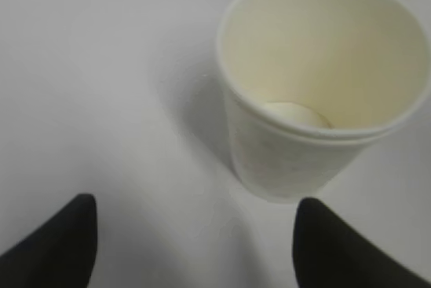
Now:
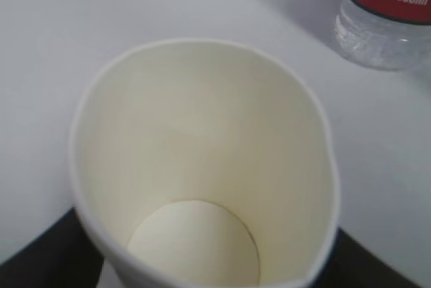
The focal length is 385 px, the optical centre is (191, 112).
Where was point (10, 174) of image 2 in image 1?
[137, 76]
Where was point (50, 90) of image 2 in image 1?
[159, 9]
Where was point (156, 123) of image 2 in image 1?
[263, 37]
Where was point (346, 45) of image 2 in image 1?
out of view
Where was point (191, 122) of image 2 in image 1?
[290, 37]
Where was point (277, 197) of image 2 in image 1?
[357, 97]
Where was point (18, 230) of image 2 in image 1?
[149, 117]
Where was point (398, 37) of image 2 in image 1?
out of view
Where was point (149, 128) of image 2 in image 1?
[258, 41]
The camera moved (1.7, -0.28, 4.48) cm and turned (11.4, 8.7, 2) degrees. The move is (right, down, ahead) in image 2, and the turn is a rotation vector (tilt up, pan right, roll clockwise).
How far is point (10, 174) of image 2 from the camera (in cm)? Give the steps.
Match in image 1: (137, 76)
Lens distortion: small
Corrected for the turn = (137, 76) rotated by (-11.4, -8.7, -2) degrees = (75, 156)
Disparity in x = 75 - 10 = 65 px
Pixels from centre = 75 - 191 = -116 px
Depth = (focal length * move right - pixels from centre * move ahead) / disparity = (385 * 1.7 - (-116) * 4.48) / 65 = (654.5 - (-519.68)) / 65 = 1174.18 / 65 = 18.1 cm
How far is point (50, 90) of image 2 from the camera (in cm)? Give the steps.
Match in image 1: (159, 9)
Lens distortion: small
Corrected for the turn = (159, 9) rotated by (-11.4, -8.7, -2) degrees = (99, 89)
Disparity in x = 99 - 50 = 49 px
Pixels from centre = 99 - 191 = -92 px
Depth = (focal length * move right - pixels from centre * move ahead) / disparity = (385 * 1.7 - (-92) * 4.48) / 49 = (654.5 - (-412.16)) / 49 = 1066.66 / 49 = 21.8 cm
